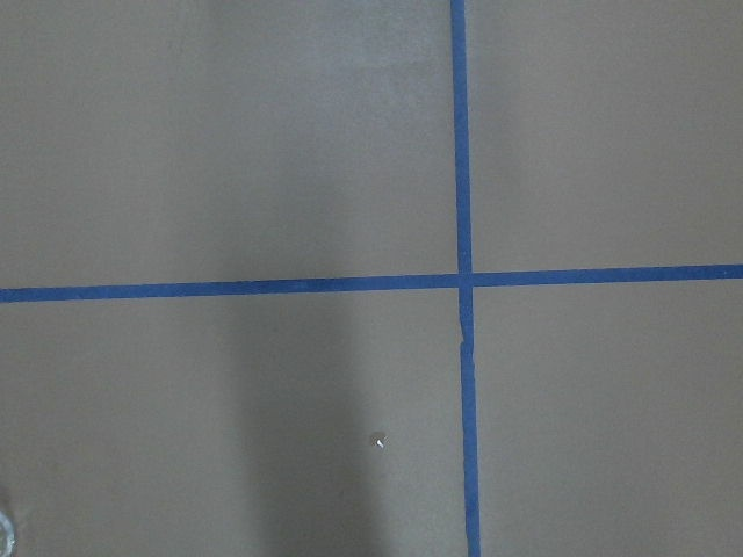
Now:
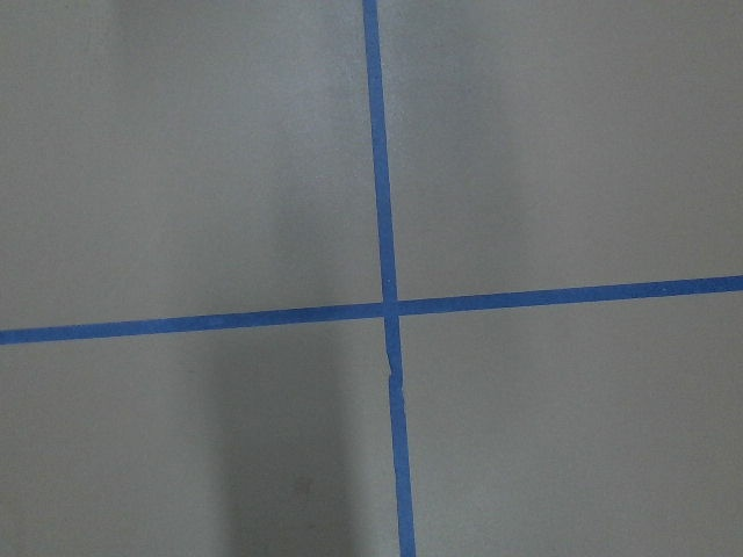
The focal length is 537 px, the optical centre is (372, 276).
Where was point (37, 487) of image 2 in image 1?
[129, 431]
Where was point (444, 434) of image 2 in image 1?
[510, 398]
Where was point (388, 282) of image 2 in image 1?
[464, 254]
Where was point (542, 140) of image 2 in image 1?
[619, 124]
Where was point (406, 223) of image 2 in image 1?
[484, 199]
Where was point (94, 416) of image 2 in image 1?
[183, 368]
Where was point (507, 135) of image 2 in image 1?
[585, 117]
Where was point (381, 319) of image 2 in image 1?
[455, 289]
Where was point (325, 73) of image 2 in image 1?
[410, 48]
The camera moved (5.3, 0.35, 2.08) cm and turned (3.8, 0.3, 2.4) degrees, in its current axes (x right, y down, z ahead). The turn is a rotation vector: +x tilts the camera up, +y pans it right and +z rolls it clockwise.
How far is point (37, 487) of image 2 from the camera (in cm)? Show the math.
Match in image 1: (129, 431)
Lens distortion: small
Without the rotation = (129, 431) rotated by (-3.8, -0.3, -2.4) degrees = (128, 481)
Shift in x = 128 − 37 = 91 px
Pixels from centre = 128 − 372 = -244 px
Depth = (focal length × move right − pixels from centre × move ahead) ÷ shift = (537 × 5.3 − (-244) × 2.08) ÷ 91 = (2846.1 − (-507.52)) ÷ 91 = 3353.62 ÷ 91 = 36.9 cm
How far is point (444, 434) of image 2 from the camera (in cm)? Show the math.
Match in image 1: (510, 398)
Lens distortion: small
Without the rotation = (510, 398) rotated by (-3.8, -0.3, -2.4) degrees = (515, 430)
Shift in x = 515 − 444 = 71 px
Pixels from centre = 515 − 372 = 143 px
Depth = (focal length × move right − pixels from centre × move ahead) ÷ shift = (537 × 5.3 − 143 × 2.08) ÷ 71 = (2846.1 − 297.44) ÷ 71 = 2548.66 ÷ 71 = 35.9 cm
